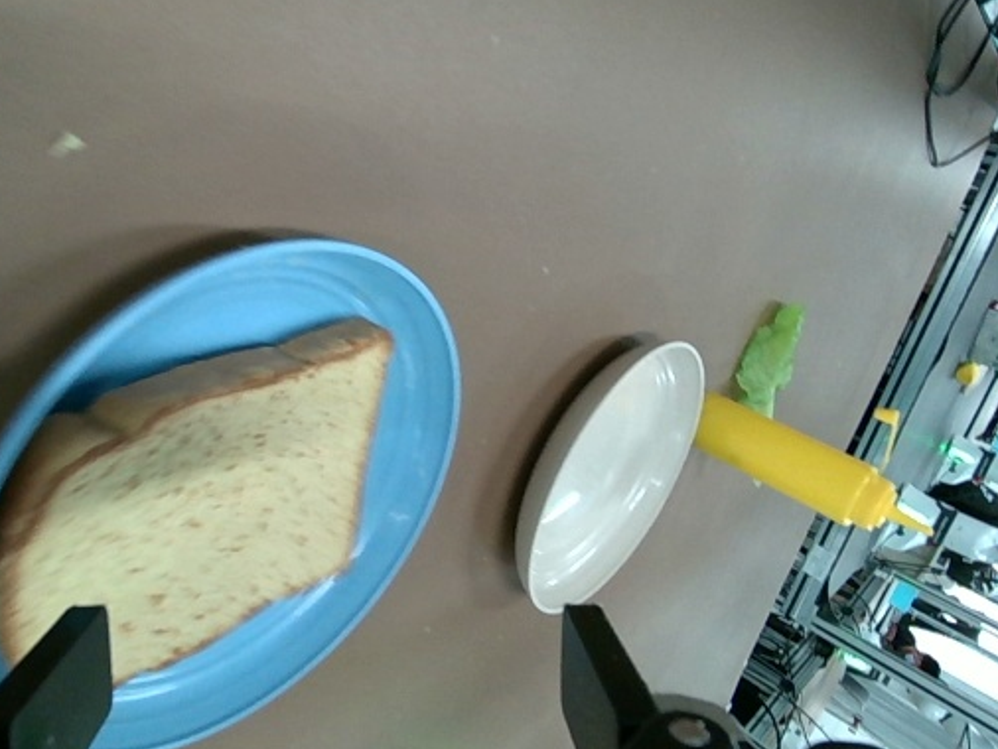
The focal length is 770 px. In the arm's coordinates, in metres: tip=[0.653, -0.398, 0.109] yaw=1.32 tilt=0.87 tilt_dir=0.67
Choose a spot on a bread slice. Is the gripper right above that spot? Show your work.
Bread slice: pixel (194, 501)
Spot straight below the gripper: (128, 422)
Error right in the picture ≈ 0.013 m
Error up in the picture ≈ -0.038 m
Picture right, in the arm's axes = (cos(yaw), sin(yaw)) = (cos(1.32), sin(1.32)) = (0.248, 0.969)
Picture up, in the arm's axes = (-sin(yaw), cos(yaw)) = (-0.969, 0.248)
Move = error right × picture right + error up × picture up = 0.013 × (0.248, 0.969) + (-0.038) × (-0.969, 0.248) = (0.040, 0.003) m
Target = tip + move = (0.653, -0.398) + (0.040, 0.003) = (0.693, -0.395) m
Length of the move = √(0.040² + 0.003²) = 0.040 m
Lined up (within 0.02 m)? 0.040 ≥ 0.02, so no
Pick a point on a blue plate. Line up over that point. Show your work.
Blue plate: pixel (269, 292)
Spot straight below the gripper: (128, 422)
Error right in the picture ≈ 0.062 m
Error up in the picture ≈ 0.014 m
Picture right, in the arm's axes = (cos(yaw), sin(yaw)) = (cos(1.32), sin(1.32)) = (0.248, 0.969)
Picture up, in the arm's axes = (-sin(yaw), cos(yaw)) = (-0.969, 0.248)
Move = error right × picture right + error up × picture up = 0.062 × (0.248, 0.969) + 0.014 × (-0.969, 0.248) = (0.002, 0.064) m
Target = tip + move = (0.653, -0.398) + (0.002, 0.064) = (0.655, -0.334) m
Length of the move = √(0.002² + 0.064²) = 0.064 m
Lined up to begin with (within 0.02 m)? 0.064 ≥ 0.02, so no
